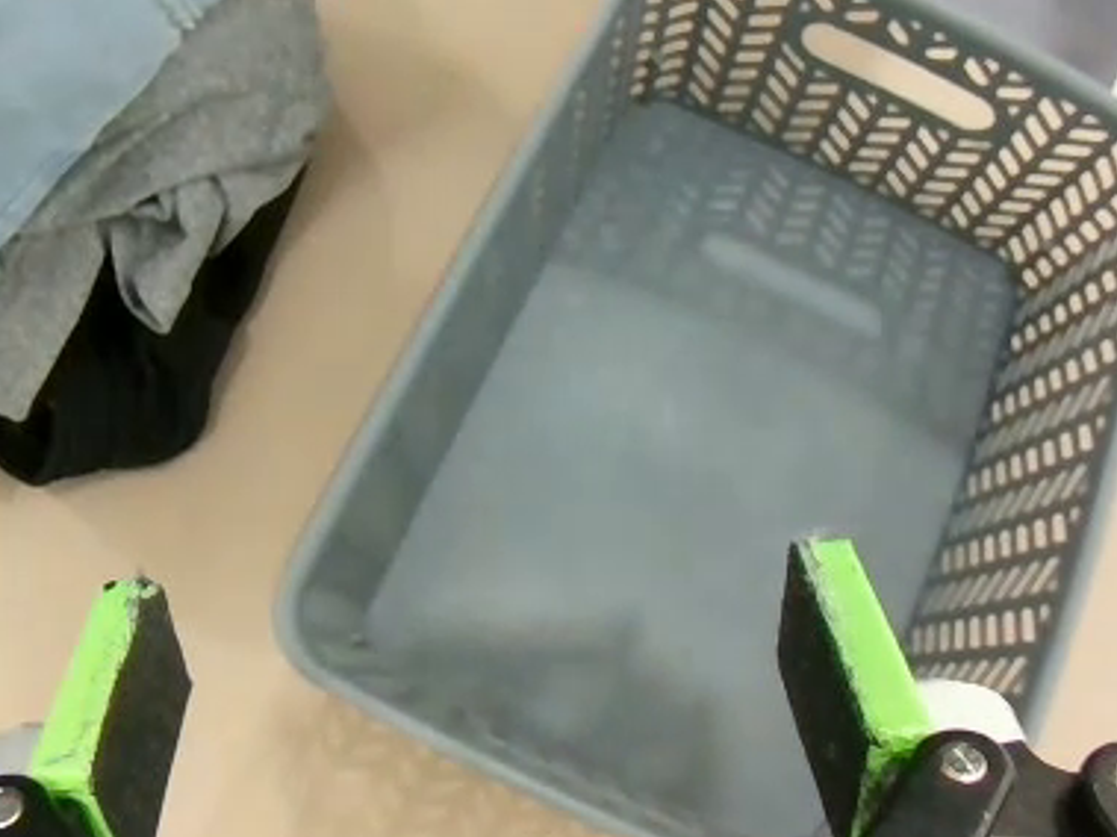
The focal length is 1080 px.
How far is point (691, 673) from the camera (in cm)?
40.1
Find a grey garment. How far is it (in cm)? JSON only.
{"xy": [213, 139], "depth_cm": 36.6}
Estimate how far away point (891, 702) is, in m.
0.102
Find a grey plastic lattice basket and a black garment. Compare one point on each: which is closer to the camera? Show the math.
Grey plastic lattice basket: pixel (770, 299), depth ≈ 45.0 cm
Black garment: pixel (128, 390), depth ≈ 39.4 cm
Compare the depths: 39.4 < 45.0
Closer: black garment
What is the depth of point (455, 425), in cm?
41.1
